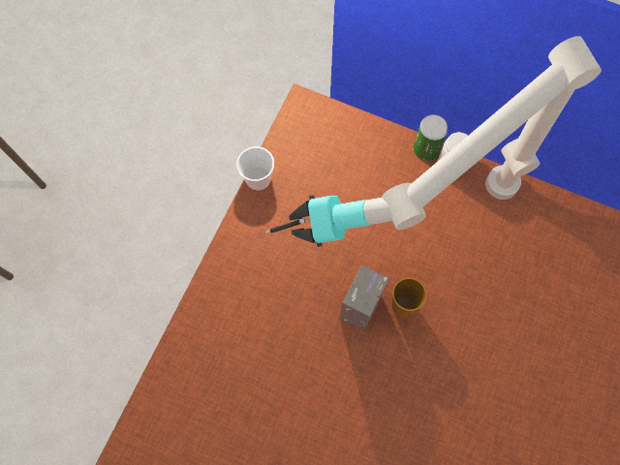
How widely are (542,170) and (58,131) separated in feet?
6.149

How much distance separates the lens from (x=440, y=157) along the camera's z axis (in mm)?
1604

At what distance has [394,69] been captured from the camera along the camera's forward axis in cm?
202.3

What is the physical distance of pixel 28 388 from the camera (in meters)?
2.400

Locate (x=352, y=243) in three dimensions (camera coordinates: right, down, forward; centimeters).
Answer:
(10.1, 2.7, 160.3)

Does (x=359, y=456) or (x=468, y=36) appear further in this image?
(x=468, y=36)

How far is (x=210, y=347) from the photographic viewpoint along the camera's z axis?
152.4 cm

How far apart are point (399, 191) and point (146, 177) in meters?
1.671

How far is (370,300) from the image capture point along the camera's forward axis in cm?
139.5

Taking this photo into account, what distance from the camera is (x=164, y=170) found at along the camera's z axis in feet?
8.774

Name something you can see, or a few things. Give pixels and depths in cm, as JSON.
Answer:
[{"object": "box", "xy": [362, 297], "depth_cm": 139.7}]

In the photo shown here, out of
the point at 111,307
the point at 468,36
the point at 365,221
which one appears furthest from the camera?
the point at 111,307

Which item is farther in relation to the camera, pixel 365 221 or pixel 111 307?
pixel 111 307

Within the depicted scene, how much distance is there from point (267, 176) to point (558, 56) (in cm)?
70.0

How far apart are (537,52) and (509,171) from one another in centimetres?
37.4

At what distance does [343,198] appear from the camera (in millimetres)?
1641

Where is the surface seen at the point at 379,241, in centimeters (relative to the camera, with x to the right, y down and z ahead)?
(16.6, 2.2, 160.4)

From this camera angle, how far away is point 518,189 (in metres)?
1.613
